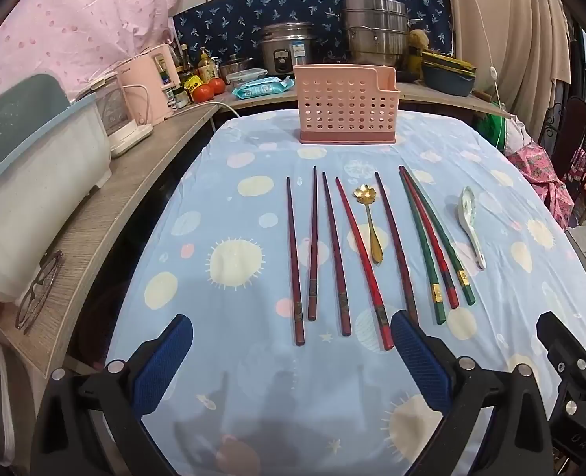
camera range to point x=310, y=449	12.6 cm
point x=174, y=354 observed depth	8.6 cm
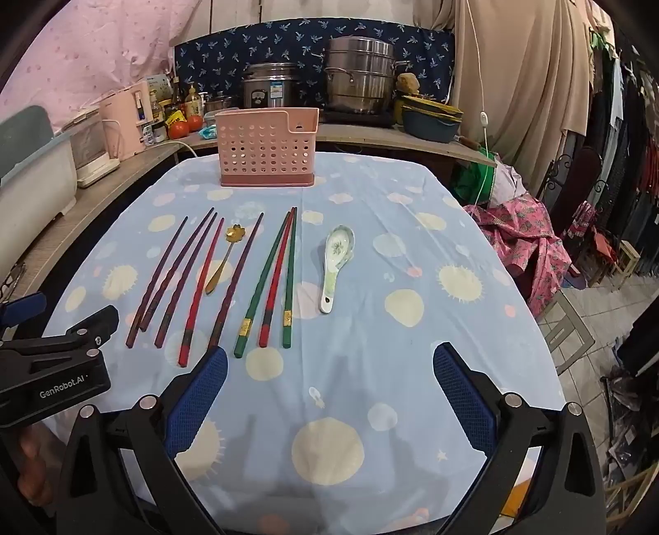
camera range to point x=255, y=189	42.8 cm
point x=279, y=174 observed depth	43.7 cm
